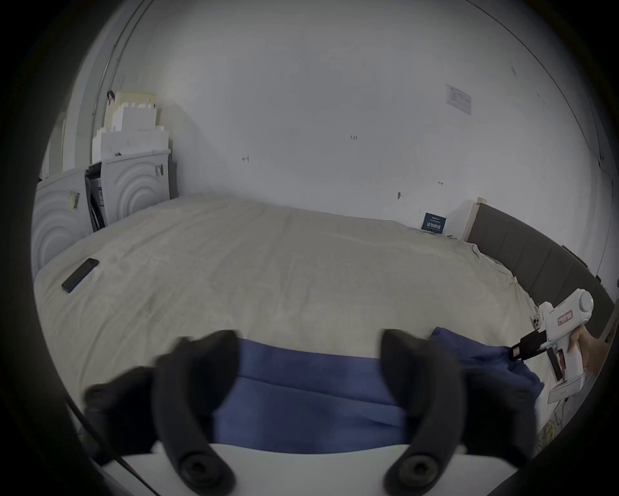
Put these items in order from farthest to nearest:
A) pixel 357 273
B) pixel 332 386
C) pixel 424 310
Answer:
1. pixel 357 273
2. pixel 424 310
3. pixel 332 386

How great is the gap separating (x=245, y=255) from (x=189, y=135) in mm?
1193

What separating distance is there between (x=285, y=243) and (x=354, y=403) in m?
0.480

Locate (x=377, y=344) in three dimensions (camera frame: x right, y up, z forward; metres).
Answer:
(0.123, -0.175, 0.293)

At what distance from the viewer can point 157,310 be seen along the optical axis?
266mm

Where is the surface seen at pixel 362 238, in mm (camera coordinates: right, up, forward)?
(217, 42, 728)

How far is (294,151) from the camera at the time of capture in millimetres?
981

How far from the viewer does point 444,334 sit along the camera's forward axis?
28.8cm

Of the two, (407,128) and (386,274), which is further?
(407,128)

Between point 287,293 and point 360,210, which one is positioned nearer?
point 287,293

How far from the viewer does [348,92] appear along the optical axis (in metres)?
0.784

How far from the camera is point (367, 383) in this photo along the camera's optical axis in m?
0.222

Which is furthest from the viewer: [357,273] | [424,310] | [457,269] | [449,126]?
[449,126]

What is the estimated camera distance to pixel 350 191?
104.6 cm

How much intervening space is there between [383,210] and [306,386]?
3.487 ft

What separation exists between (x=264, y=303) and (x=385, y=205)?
97.4 cm

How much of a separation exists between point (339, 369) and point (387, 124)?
1159mm

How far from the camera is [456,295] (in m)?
0.427

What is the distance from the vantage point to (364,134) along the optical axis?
88.8 centimetres

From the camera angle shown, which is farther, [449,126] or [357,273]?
[449,126]

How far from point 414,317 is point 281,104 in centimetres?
119.8

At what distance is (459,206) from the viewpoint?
0.966 m

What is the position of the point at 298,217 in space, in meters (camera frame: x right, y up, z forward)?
(-0.055, 0.147, 0.861)
